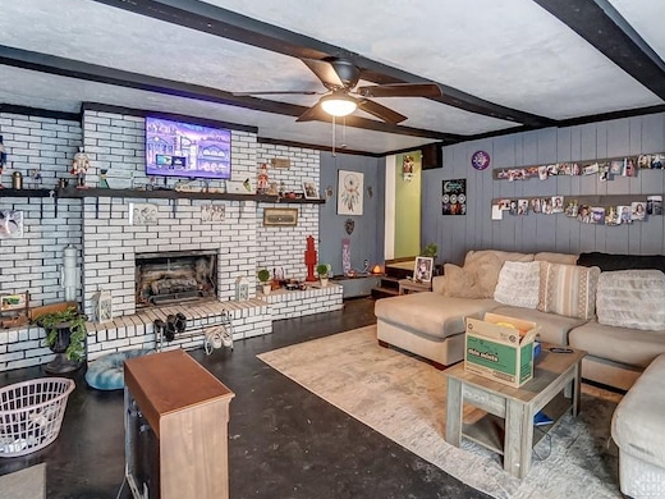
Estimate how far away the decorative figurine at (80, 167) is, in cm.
355.5
